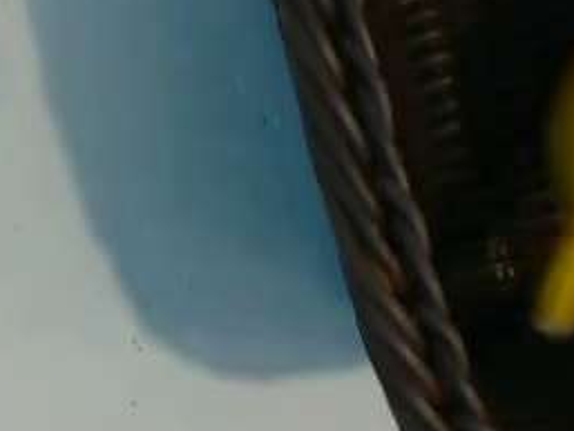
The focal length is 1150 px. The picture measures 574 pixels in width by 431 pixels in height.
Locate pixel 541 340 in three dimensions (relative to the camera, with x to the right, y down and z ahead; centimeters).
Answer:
(7.0, 3.4, 32.2)

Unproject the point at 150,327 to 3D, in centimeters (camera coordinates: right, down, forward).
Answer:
(-3.7, 3.0, 31.0)

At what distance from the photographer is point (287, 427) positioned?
0.319 m

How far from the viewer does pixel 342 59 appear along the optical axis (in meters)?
0.222

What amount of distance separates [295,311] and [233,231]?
0.093 ft

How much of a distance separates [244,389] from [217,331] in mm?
17

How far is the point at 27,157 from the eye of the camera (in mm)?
305

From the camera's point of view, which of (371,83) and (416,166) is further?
(416,166)

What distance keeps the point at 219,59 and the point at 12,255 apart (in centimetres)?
7.9

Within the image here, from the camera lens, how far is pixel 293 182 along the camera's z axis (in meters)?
0.327

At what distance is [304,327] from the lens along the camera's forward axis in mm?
324

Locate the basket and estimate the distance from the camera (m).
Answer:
(351,112), 0.222 m

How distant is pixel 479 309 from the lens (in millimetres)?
323

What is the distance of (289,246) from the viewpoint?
12.79 inches

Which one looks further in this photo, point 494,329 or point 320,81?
point 494,329

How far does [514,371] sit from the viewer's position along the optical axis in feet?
1.000

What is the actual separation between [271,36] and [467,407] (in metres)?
0.144

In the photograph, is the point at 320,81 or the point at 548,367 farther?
the point at 548,367
